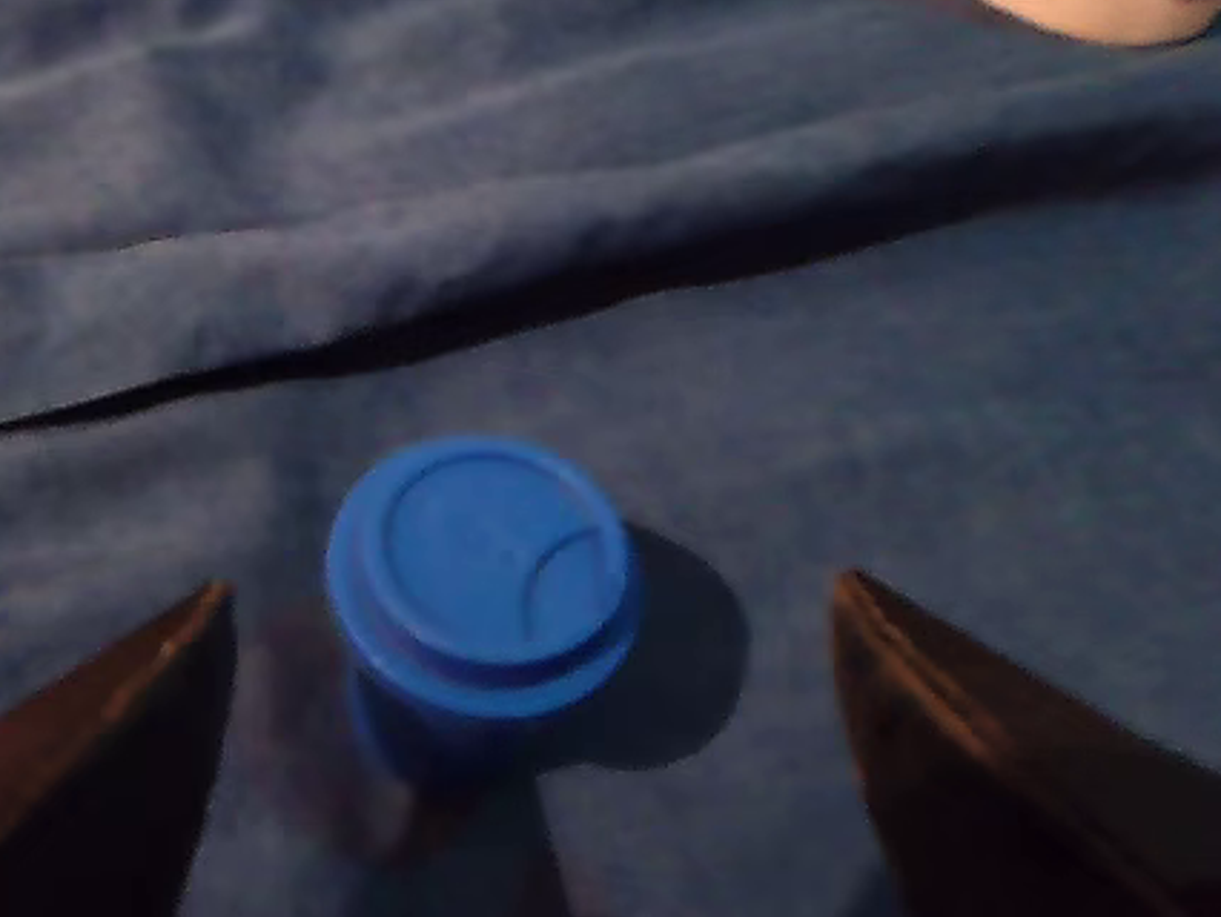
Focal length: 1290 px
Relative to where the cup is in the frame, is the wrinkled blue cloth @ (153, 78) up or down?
up

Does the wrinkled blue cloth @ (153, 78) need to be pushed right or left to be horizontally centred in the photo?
right

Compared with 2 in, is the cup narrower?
yes

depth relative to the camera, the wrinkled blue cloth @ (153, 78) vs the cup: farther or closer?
farther

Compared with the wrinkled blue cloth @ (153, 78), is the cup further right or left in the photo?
right

